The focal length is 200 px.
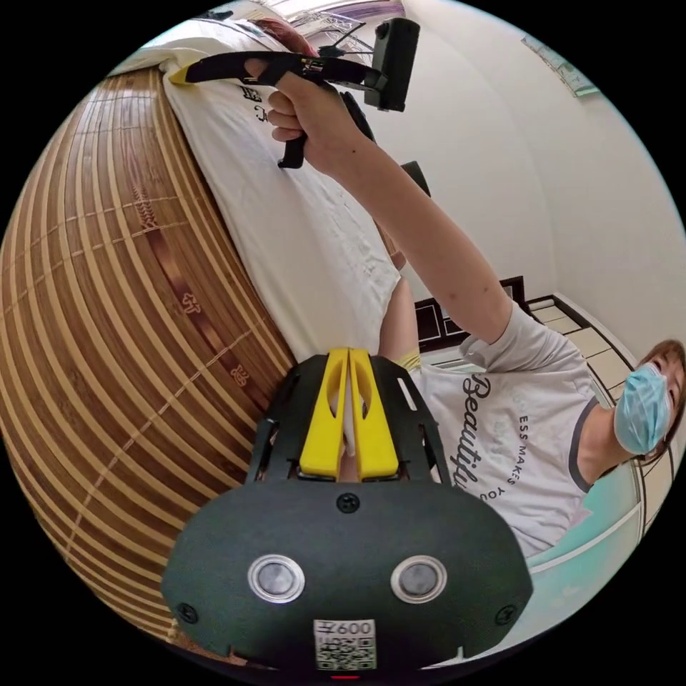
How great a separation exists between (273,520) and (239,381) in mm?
94

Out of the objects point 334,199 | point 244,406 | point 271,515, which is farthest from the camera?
point 334,199

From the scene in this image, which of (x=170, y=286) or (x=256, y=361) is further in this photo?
(x=256, y=361)

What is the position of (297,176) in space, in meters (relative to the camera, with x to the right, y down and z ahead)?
(-0.071, -0.252, 0.222)

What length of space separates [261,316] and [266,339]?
0.018 m

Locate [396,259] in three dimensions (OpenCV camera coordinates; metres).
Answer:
(0.210, -0.390, 0.793)

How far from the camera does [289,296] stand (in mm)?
170

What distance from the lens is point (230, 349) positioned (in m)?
0.115

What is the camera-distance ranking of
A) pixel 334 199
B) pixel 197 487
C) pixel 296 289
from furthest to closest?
1. pixel 334 199
2. pixel 296 289
3. pixel 197 487

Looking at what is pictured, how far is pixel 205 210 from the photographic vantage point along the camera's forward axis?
0.104 m

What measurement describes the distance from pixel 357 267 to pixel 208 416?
360 mm

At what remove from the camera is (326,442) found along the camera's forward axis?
0.071 meters

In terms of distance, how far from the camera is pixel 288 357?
0.164 metres

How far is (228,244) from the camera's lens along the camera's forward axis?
0.403 ft

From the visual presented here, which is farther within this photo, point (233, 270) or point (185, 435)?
point (233, 270)

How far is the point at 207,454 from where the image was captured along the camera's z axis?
8.4 centimetres

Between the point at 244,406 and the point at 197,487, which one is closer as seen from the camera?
the point at 197,487

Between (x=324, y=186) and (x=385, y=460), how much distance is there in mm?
440

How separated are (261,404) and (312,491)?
0.093m

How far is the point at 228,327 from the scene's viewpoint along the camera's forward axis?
0.116m

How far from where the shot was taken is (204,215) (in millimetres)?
103

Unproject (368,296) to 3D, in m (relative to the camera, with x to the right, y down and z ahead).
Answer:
(0.043, -0.107, 0.390)

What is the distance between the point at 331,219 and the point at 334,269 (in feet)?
0.380
